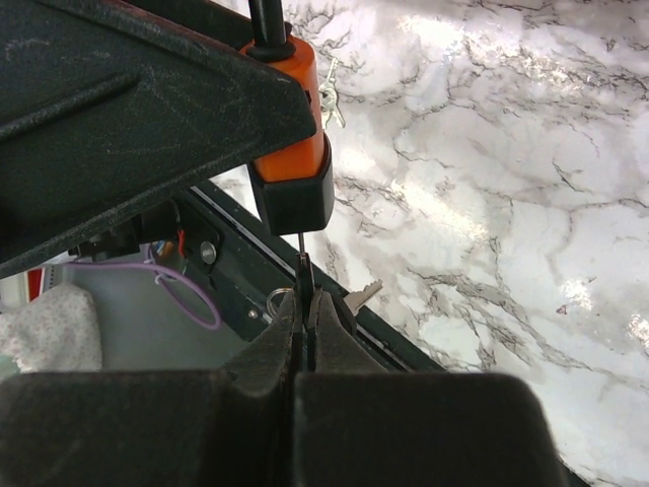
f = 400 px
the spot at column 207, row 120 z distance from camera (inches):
3.2
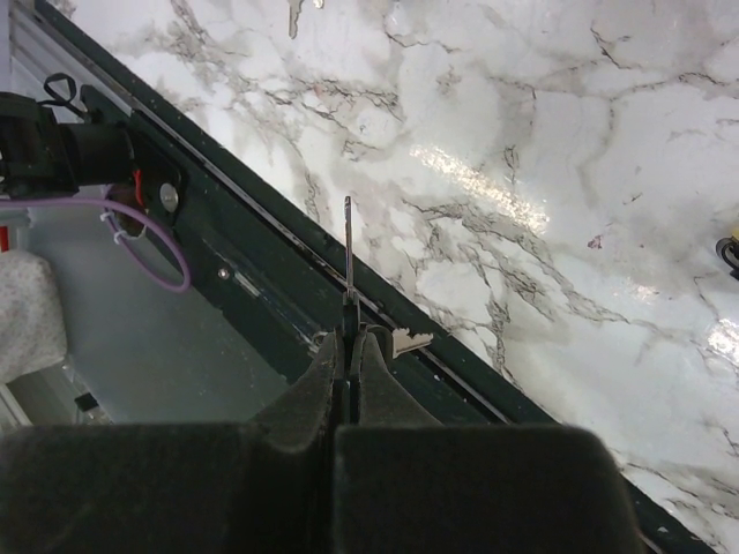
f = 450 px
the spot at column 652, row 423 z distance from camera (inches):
10.2
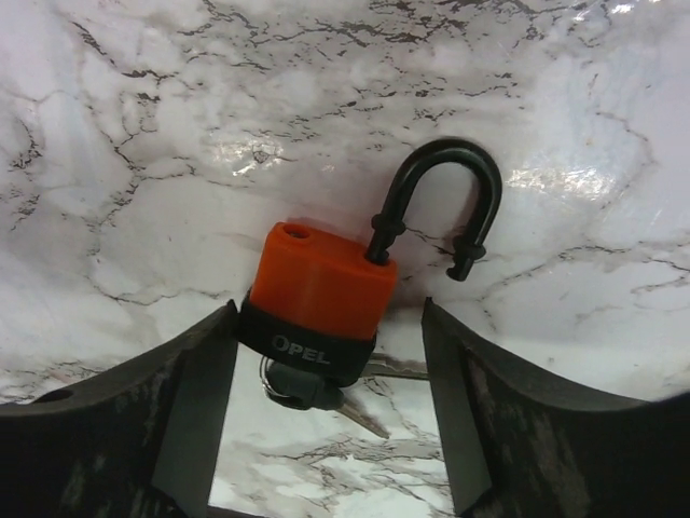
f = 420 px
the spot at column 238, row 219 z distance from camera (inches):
5.6
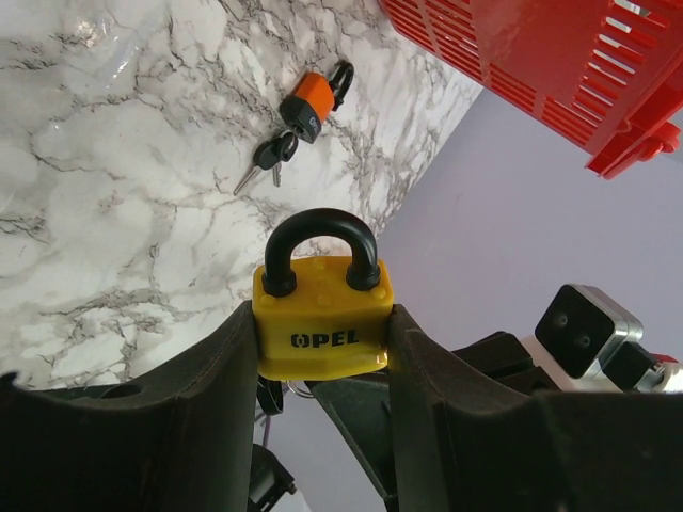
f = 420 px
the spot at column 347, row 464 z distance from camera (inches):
29.8
